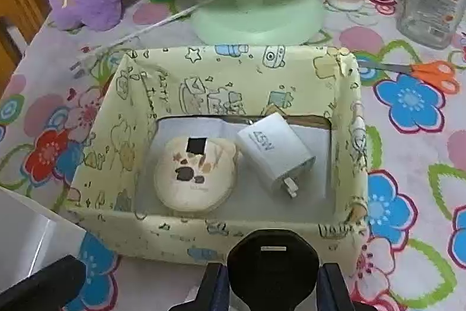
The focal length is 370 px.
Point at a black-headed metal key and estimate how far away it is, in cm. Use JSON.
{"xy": [273, 267], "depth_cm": 11.8}
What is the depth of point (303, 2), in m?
0.429
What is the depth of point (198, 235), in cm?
21.4
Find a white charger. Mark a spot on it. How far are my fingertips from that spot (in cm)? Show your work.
Where the fingertips would meet: pixel (274, 283), depth ≈ 12.9 cm
White charger: pixel (279, 155), depth ≈ 30.5 cm
Forward = object depth - fingertip depth = 30.5 - 12.9 = 17.6 cm
Right of the fingertips ≈ 0.5 cm
Down from the fingertips ≈ -5.9 cm
Distance = sqrt(forward^2 + right^2 + down^2) = sqrt(17.6^2 + 0.5^2 + (-5.9)^2) = 18.6 cm
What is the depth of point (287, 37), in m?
0.413
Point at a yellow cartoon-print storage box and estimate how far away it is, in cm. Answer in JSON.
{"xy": [226, 80], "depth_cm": 30.4}
